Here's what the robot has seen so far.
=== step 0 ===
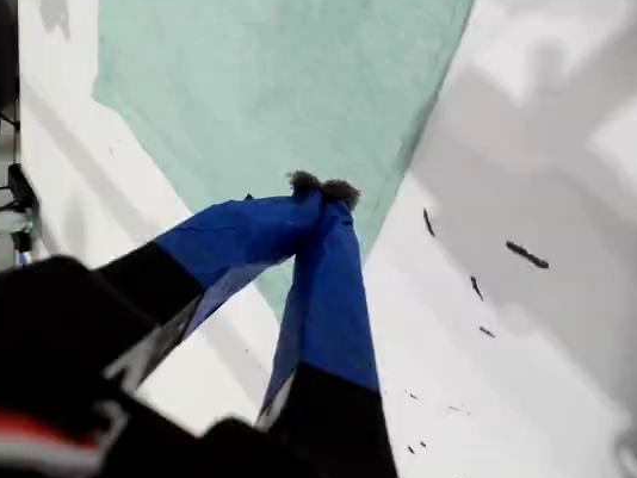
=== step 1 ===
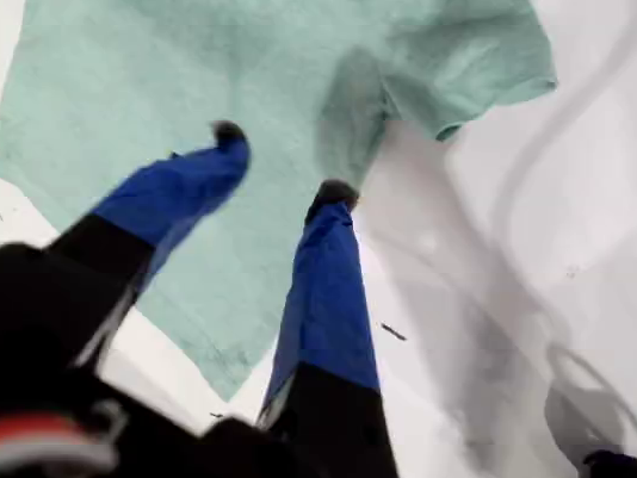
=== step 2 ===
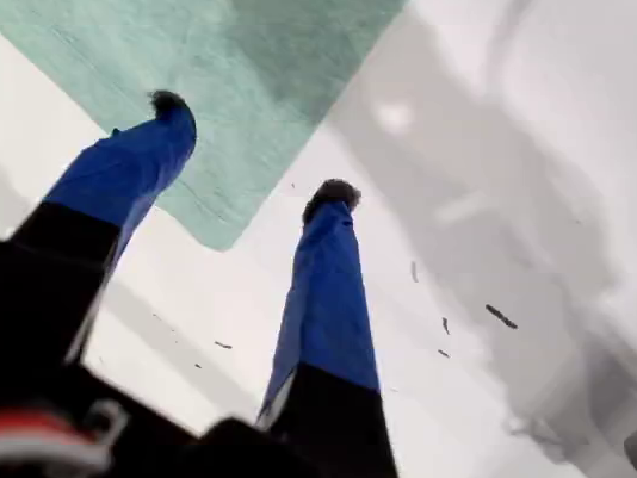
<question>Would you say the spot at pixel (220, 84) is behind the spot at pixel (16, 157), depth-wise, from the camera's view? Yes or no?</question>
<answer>no</answer>
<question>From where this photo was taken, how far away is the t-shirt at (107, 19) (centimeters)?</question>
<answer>That's 23.2 cm.</answer>
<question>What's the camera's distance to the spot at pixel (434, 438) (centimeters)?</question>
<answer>29.8 cm, roughly.</answer>
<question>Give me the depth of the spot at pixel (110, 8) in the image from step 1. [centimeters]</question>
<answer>It's about 35.1 cm away.</answer>
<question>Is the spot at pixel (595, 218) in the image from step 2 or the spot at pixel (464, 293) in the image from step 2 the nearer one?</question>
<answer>The spot at pixel (595, 218) in the image from step 2 is nearer the lens.</answer>
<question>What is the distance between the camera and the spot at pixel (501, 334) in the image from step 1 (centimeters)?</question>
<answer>The spot at pixel (501, 334) in the image from step 1 sits about 29.4 cm away.</answer>
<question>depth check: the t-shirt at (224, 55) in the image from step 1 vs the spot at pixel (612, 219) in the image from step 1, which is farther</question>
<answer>I think the t-shirt at (224, 55) in the image from step 1.</answer>
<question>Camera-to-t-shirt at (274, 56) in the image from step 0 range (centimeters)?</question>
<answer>26.5 cm from the camera.</answer>
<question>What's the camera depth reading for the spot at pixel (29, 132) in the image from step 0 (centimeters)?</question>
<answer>Approximately 57.2 cm.</answer>
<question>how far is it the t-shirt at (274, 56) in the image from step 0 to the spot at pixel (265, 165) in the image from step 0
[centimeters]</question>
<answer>5.3 cm or so.</answer>
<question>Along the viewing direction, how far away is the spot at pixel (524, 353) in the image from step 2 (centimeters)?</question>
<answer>The camera is 24.7 cm from the spot at pixel (524, 353) in the image from step 2.</answer>
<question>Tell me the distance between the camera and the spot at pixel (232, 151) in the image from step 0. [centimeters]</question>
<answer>I'd say 31.0 cm.</answer>
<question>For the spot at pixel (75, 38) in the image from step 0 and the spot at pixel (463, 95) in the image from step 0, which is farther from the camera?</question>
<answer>The spot at pixel (75, 38) in the image from step 0 is the farther one.</answer>
